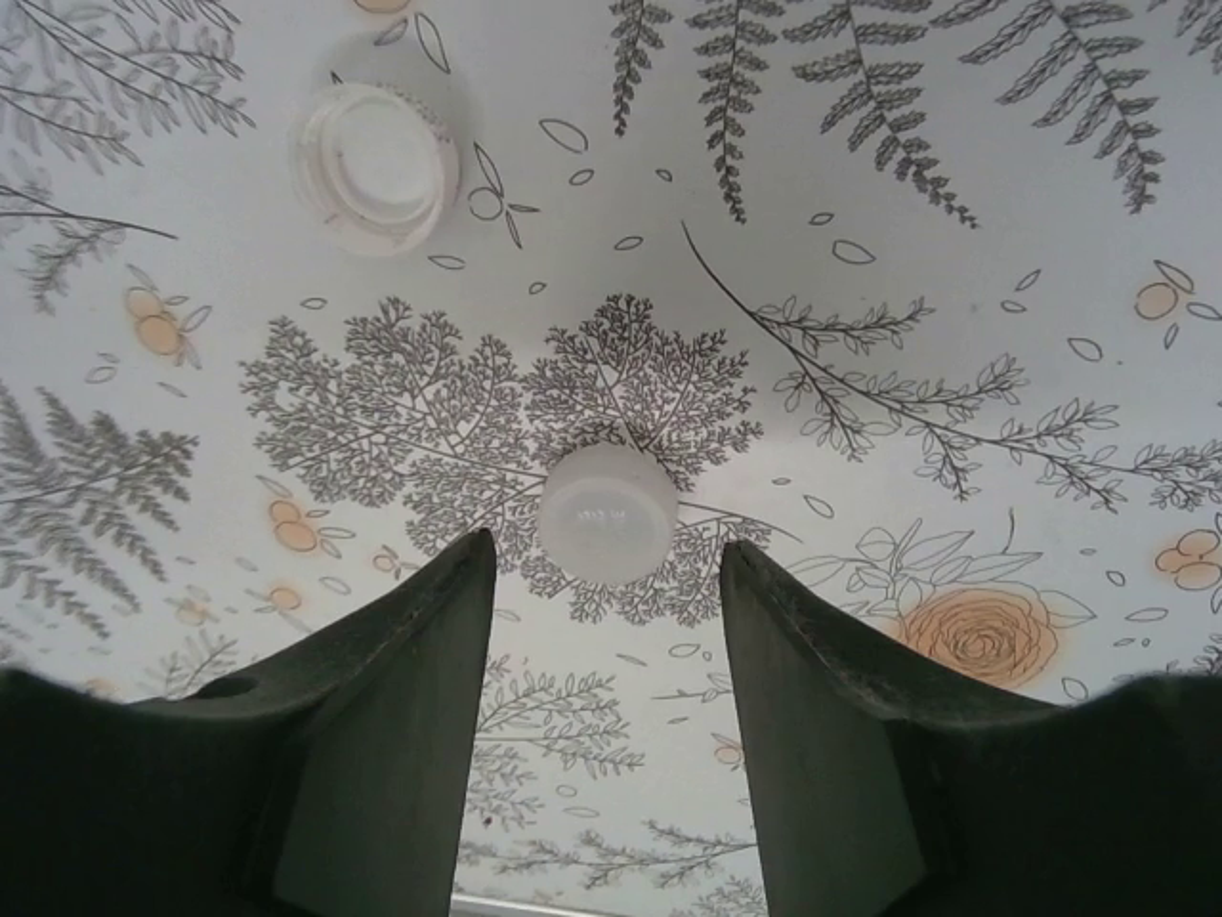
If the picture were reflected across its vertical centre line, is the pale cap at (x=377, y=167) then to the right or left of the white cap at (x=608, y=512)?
right
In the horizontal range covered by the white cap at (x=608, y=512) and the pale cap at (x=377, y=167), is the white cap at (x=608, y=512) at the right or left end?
right
